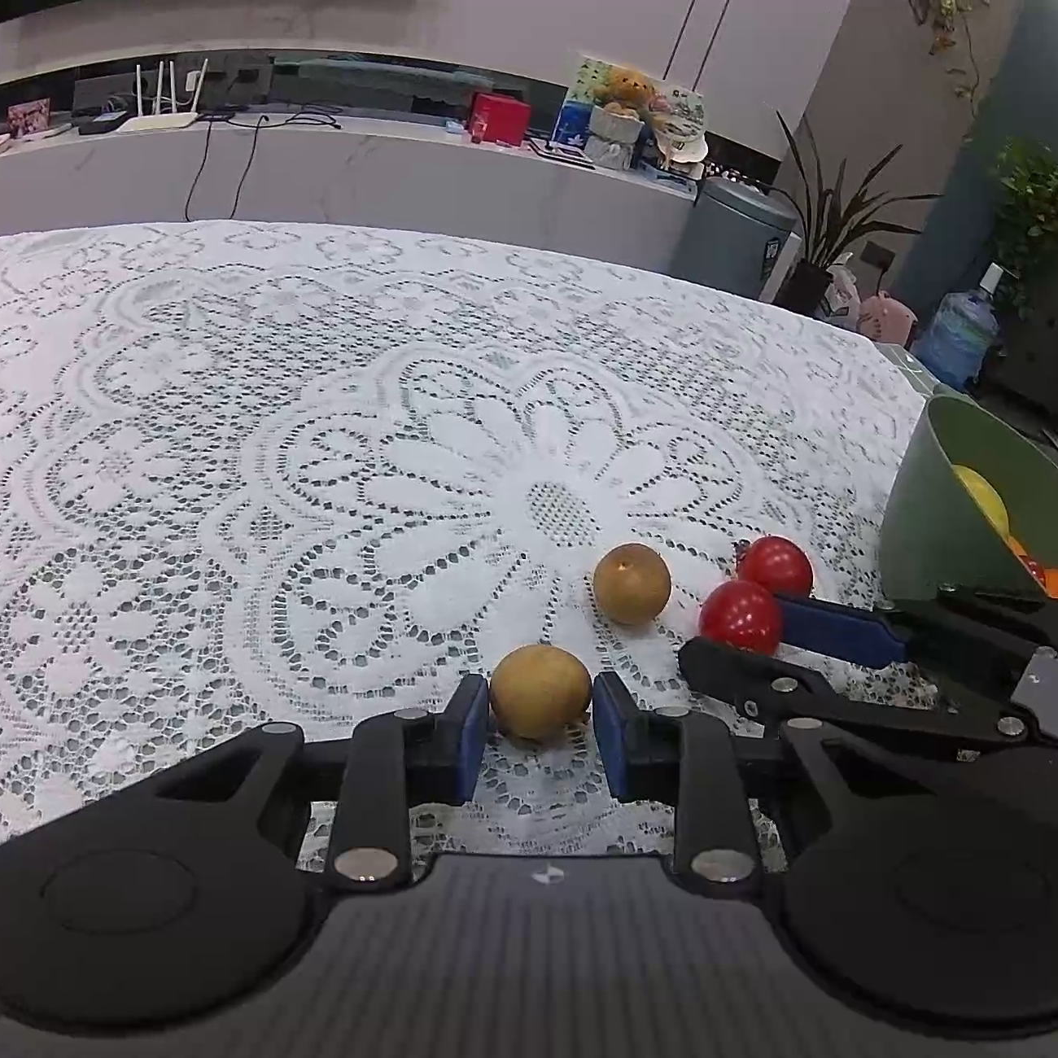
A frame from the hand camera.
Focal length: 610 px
Distance between the green bowl at <939, 538> and the small red tomato at <740, 615> please
In cm, please. A rough figure will do.
Answer: They're about 9 cm apart.
I'm wondering whether the round brown fruit at <631, 578> is less wide than 4.1 cm. True or false?
Answer: True.
